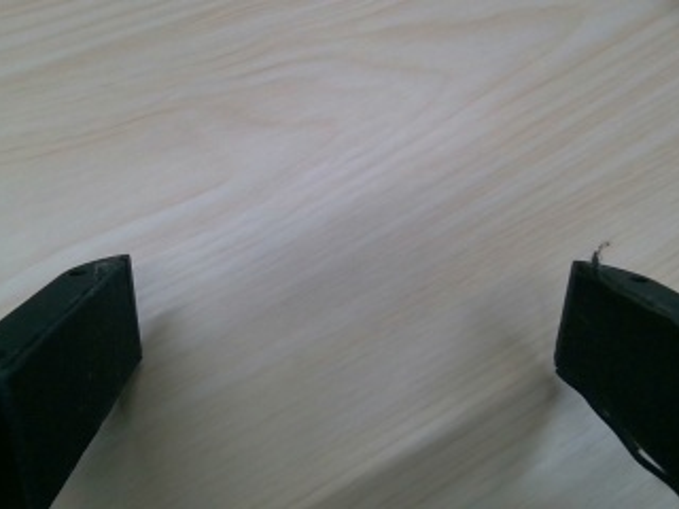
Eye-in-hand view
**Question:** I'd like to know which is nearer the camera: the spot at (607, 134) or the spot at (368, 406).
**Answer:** spot at (368, 406)

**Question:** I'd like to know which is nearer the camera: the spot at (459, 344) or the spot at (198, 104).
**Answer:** spot at (459, 344)

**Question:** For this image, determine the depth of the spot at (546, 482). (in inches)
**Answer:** 3.7

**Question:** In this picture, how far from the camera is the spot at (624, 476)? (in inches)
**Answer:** 3.7

